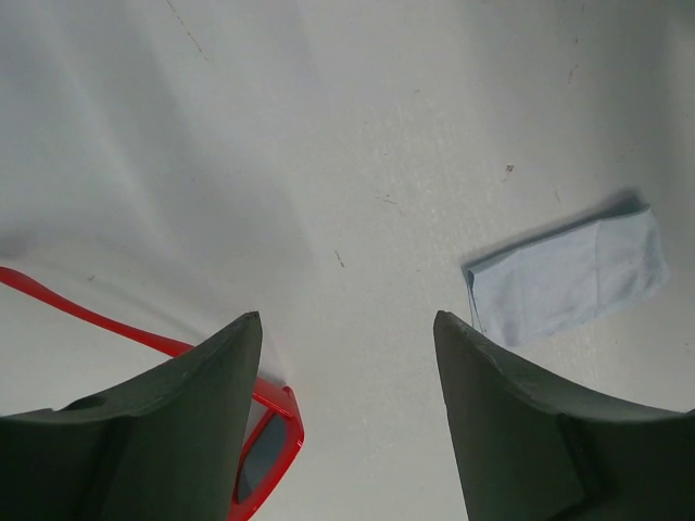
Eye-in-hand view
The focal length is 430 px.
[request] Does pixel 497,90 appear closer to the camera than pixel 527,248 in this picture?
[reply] yes
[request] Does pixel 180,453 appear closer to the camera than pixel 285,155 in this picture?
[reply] yes
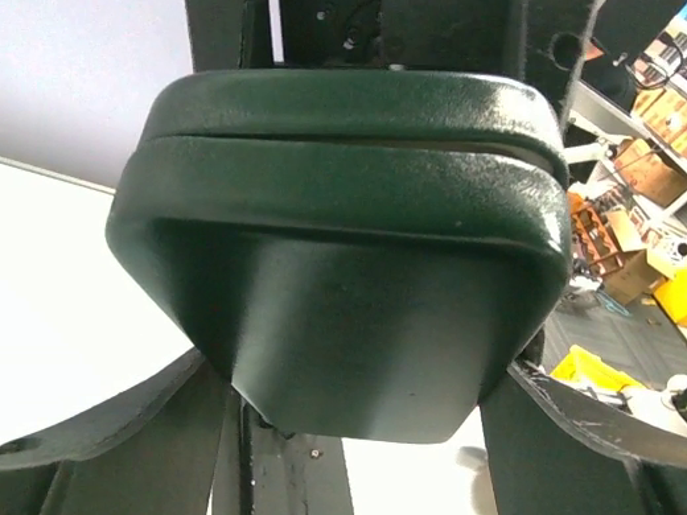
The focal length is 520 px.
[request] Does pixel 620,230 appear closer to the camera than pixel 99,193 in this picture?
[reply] no
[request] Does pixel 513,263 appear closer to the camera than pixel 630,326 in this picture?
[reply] yes
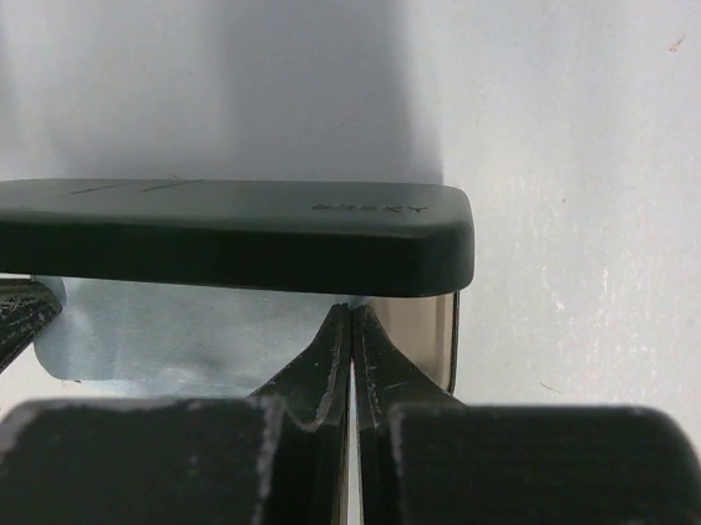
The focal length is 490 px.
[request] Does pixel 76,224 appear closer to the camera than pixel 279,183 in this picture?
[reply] yes
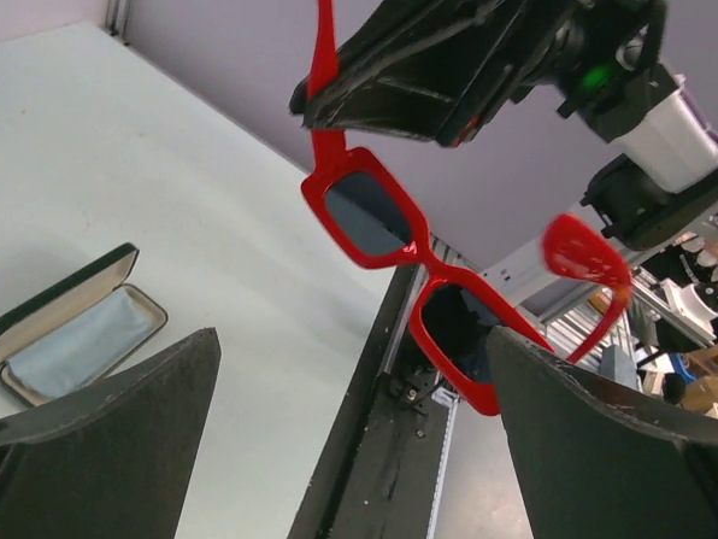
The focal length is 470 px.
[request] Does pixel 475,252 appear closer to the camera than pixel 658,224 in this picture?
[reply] no
